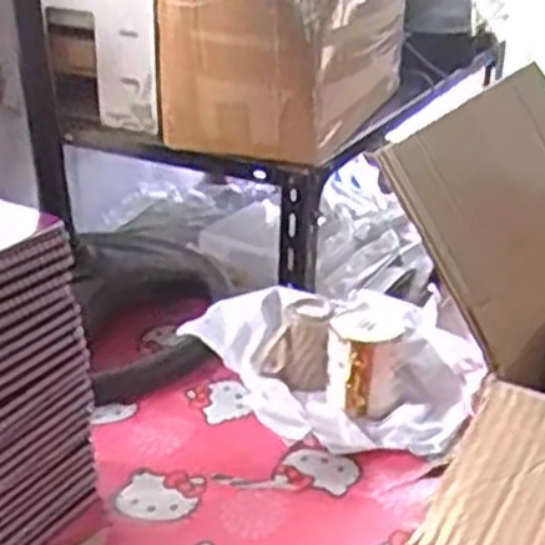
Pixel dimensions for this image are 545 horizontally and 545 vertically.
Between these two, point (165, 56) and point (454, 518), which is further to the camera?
point (165, 56)

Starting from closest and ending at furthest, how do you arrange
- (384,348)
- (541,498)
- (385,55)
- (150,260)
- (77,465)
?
(541,498) < (77,465) < (384,348) < (150,260) < (385,55)

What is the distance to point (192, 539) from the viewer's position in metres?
0.814

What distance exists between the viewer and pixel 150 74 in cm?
125.6

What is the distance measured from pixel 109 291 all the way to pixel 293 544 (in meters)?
0.444

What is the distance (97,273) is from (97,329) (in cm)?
6.9

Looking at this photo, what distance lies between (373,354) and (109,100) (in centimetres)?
58.8

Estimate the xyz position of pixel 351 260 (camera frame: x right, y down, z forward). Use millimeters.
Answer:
(118, -18, 1392)

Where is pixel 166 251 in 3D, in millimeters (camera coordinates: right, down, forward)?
(-139, -27, 1227)

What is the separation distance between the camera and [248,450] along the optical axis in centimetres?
92.8

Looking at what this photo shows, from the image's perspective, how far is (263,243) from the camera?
4.836ft

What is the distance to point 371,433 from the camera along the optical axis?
36.63 inches

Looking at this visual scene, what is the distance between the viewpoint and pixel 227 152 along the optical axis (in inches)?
47.67

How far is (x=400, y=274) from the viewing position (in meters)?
1.503

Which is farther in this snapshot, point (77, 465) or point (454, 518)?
point (77, 465)

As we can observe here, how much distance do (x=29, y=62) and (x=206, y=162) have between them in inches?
10.21

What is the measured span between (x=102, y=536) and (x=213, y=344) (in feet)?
0.992

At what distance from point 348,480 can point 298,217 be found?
41.0 cm

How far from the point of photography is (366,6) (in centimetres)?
125.4

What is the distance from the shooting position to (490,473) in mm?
467

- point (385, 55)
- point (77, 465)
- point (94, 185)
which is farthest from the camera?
point (94, 185)

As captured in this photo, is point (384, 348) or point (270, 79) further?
point (270, 79)

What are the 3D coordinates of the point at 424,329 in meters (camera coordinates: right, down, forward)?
(0.177, 0.067, 1.070)
